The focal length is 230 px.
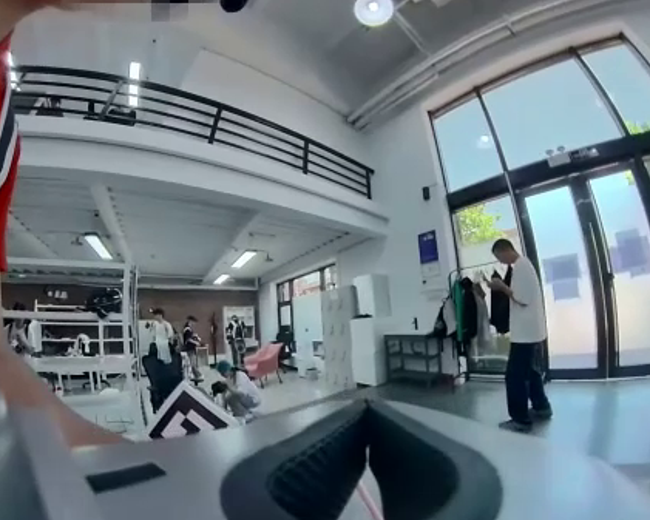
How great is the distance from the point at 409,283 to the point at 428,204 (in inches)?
39.86

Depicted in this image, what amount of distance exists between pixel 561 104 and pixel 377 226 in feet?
9.138

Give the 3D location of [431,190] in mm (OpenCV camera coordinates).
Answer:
(1282, -888, 2630)

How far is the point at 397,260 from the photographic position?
2.930m

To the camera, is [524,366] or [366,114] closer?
[524,366]

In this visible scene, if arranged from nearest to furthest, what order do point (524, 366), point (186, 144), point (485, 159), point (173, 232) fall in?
point (524, 366) < point (186, 144) < point (485, 159) < point (173, 232)

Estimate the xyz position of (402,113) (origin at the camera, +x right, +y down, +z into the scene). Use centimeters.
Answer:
(107.7, -226.6, 313.1)

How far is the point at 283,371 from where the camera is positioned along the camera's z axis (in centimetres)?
435.7

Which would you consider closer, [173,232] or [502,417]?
[502,417]

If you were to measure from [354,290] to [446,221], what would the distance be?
1519mm

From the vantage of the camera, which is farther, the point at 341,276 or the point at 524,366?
the point at 341,276

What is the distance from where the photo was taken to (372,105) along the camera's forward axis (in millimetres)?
3158

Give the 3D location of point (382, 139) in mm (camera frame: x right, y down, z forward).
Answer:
(834, -1920, 3411)

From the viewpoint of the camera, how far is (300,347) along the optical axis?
4316 millimetres

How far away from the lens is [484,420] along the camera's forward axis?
49.24 inches

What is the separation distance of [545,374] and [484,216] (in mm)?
1871

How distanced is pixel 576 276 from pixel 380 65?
4.122 meters

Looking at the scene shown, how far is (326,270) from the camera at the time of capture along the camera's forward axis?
441.9 centimetres

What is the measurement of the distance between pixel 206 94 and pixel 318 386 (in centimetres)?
400.3

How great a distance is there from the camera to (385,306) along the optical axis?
2933 mm

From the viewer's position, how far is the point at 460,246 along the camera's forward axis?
2463mm

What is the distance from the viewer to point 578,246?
1.439m

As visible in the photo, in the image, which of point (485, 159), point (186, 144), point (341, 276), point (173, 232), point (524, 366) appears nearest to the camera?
point (524, 366)
